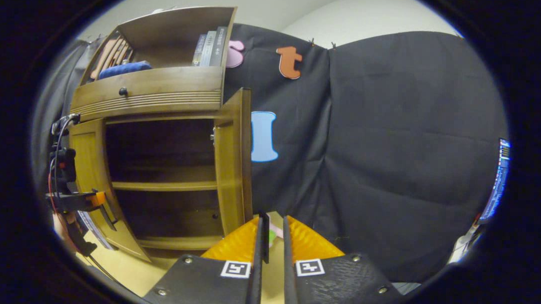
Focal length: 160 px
Let me know the depth of the shoe cabinet near column 150, row 98. Answer in metres. Round it. Tell me briefly.
Estimated at 0.30 m.
What's the range from the camera to pixel column 348, row 125 (metres)? Round it. Answer in a sentence.
Its depth is about 0.87 m.
Estimate the true distance between pixel column 348, row 125 and the shoe cabinet near column 150, row 98. Answer in metres. Round it. Tell me briefly.
approx 0.96 m
